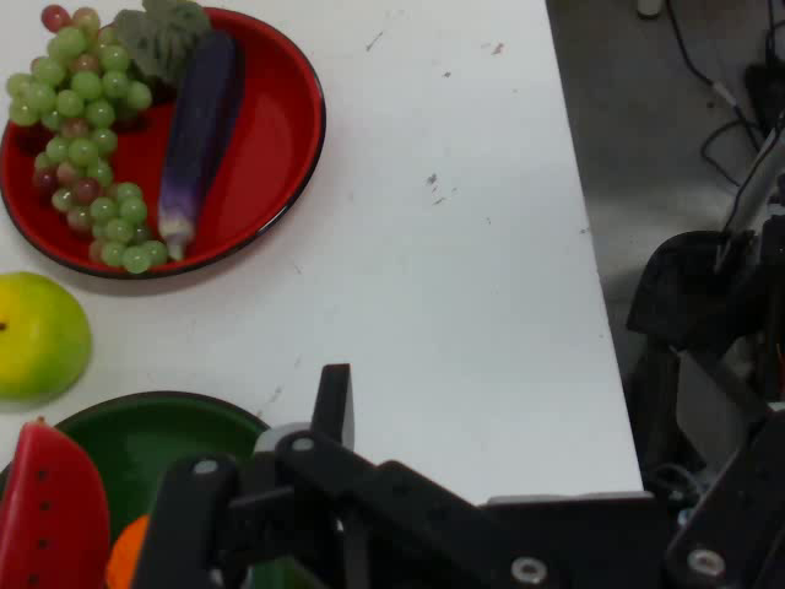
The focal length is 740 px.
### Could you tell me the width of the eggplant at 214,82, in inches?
1.6 inches

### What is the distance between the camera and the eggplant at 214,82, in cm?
55.6 centimetres

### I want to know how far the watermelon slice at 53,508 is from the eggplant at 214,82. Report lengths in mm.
318 millimetres

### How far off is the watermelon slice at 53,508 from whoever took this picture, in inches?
15.7 inches

